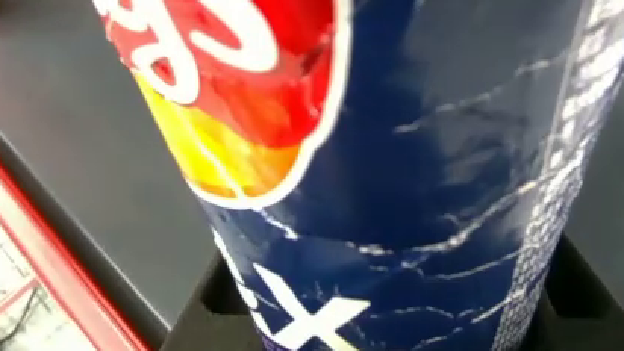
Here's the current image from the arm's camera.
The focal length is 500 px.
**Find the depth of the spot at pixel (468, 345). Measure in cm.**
Approximately 7.0 cm.

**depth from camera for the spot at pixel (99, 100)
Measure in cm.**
Approximately 30.1 cm.

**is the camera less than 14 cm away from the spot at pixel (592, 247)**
No

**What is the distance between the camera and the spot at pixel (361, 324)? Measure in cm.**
Maybe 6.6 cm.

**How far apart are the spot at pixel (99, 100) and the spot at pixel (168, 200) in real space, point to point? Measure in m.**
Roughly 0.099 m.

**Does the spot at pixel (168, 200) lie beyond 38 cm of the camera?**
No

